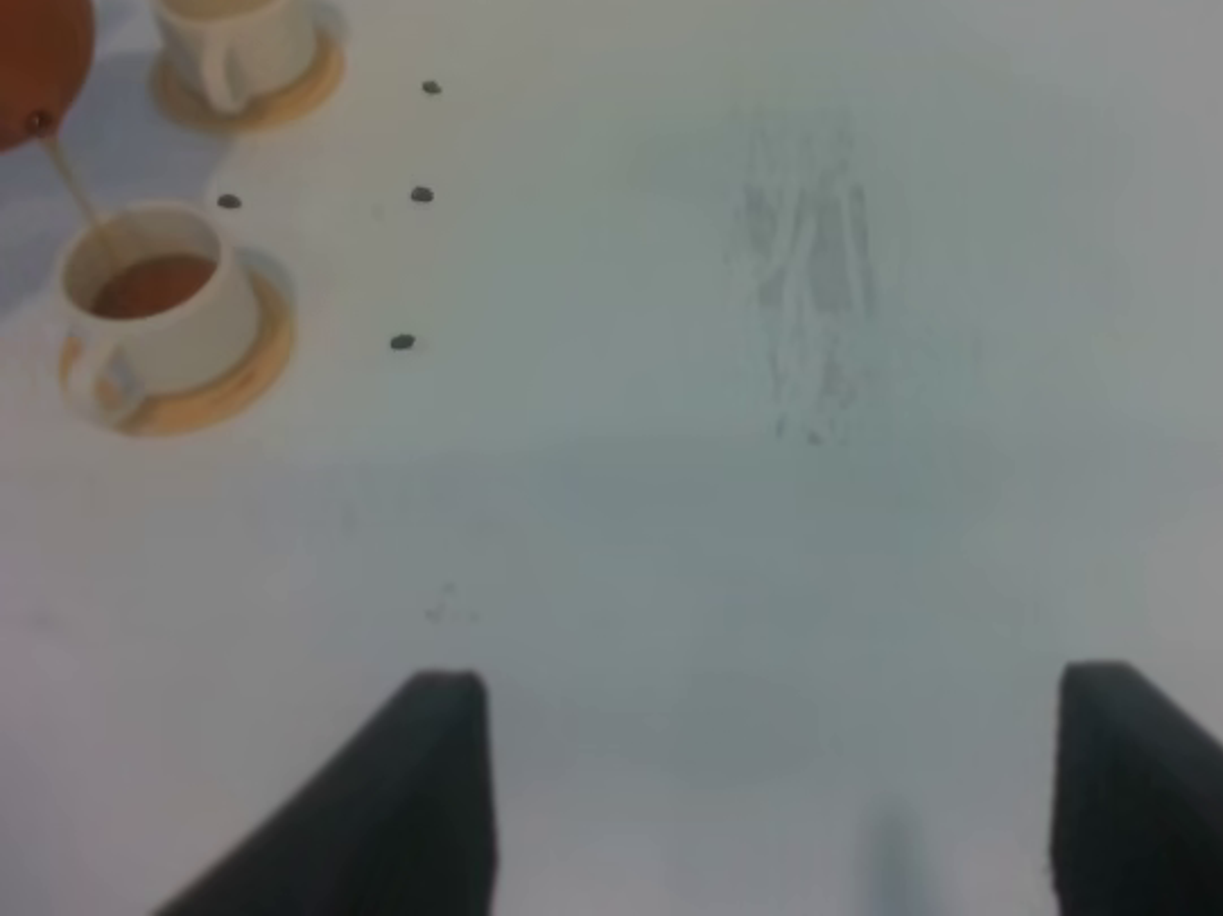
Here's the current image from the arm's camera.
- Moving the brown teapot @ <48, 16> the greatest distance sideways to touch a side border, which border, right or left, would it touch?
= right
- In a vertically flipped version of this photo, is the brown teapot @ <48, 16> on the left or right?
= left
